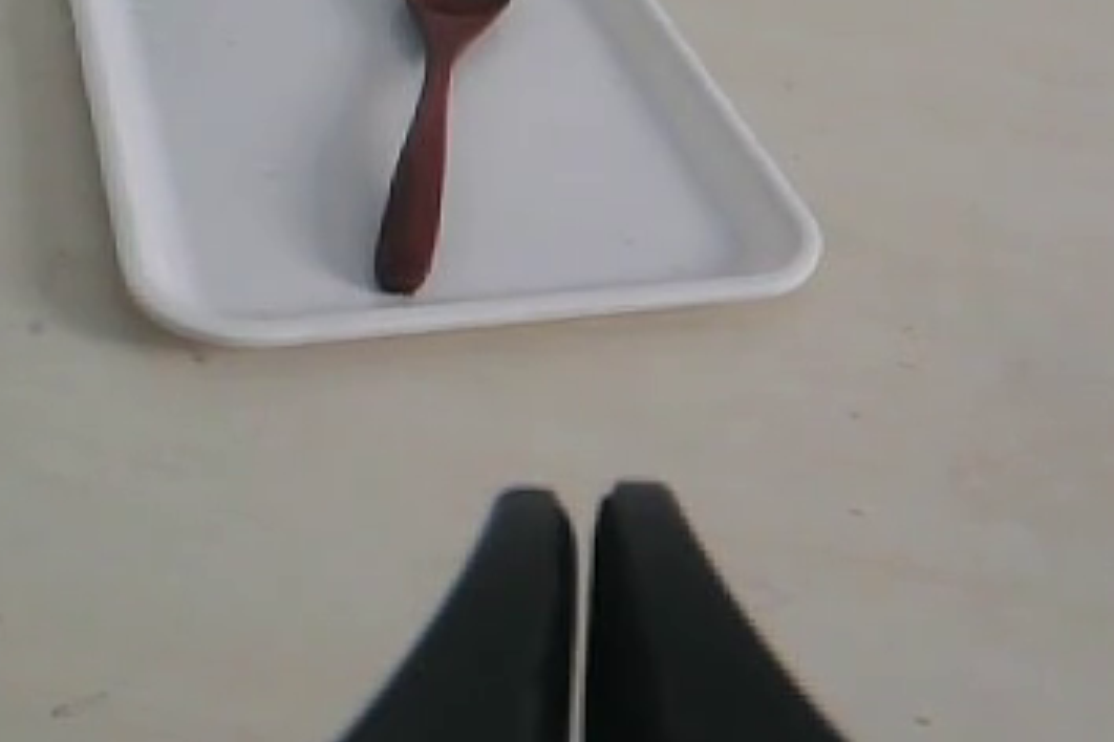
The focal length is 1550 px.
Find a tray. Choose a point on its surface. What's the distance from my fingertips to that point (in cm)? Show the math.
Where the fingertips would meet: pixel (590, 593), depth: about 12.0 cm
Tray: pixel (250, 58), depth: about 48.8 cm
Ahead = object depth - fingertip depth = 48.8 - 12.0 = 36.8 cm
Right of the fingertips: about -10.9 cm
Down from the fingertips: about -7.1 cm
Distance = sqrt(ahead^2 + right^2 + down^2) = sqrt(36.8^2 + (-10.9)^2 + (-7.1)^2) = 39.0 cm
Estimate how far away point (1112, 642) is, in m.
0.36
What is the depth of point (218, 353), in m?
0.38
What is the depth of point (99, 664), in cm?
30.6
